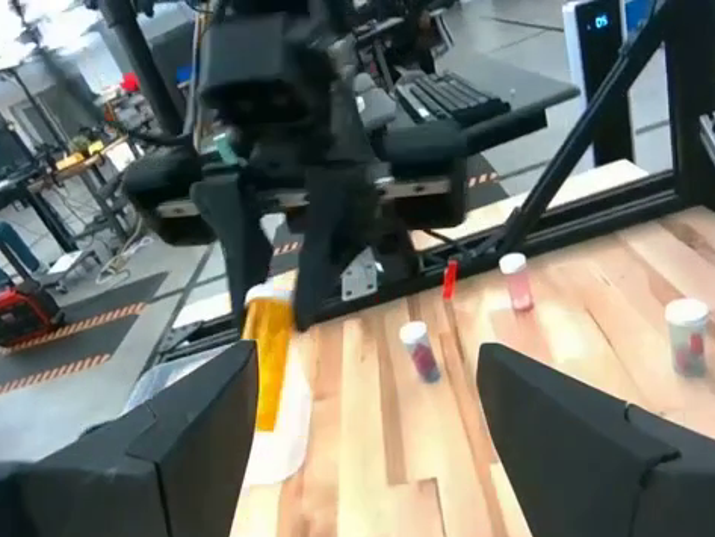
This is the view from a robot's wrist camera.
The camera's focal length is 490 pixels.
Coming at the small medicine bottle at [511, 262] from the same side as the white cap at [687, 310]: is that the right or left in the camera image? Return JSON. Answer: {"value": "right"}
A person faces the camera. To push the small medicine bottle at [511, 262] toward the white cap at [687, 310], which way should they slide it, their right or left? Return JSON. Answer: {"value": "left"}
